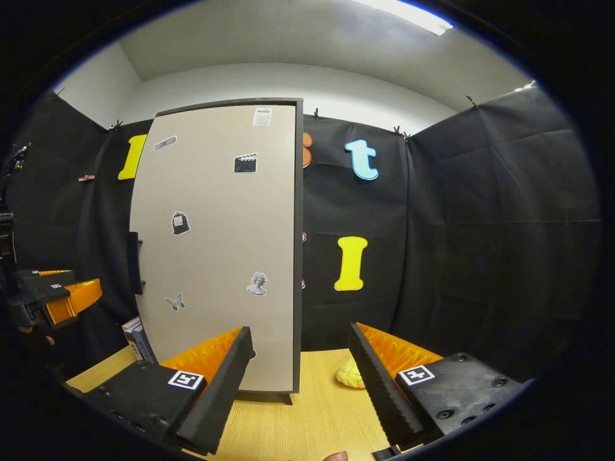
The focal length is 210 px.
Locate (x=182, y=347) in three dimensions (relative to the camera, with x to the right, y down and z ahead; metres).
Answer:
(-0.284, 0.308, 0.335)

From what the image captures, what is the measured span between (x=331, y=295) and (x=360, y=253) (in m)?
0.28

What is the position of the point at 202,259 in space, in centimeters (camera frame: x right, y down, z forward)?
(-19.9, 6.2, 35.0)

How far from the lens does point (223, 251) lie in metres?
0.36

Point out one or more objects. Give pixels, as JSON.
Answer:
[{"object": "books", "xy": [134, 339]}, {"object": "worktop", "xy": [308, 423]}]

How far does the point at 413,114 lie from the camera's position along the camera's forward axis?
1.20 m

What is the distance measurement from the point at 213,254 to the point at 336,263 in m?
0.71

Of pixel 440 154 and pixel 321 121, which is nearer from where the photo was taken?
pixel 440 154

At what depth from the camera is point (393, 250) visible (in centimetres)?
103.0

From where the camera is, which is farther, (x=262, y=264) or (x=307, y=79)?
(x=307, y=79)

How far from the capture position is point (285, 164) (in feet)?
1.22

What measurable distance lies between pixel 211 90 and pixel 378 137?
1087mm

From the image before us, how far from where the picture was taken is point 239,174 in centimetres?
36.4

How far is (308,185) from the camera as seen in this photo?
3.160ft

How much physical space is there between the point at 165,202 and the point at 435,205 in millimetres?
1045

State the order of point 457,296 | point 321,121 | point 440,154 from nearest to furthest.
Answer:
point 457,296, point 440,154, point 321,121

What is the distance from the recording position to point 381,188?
1.03 meters

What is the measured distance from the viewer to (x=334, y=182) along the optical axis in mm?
987
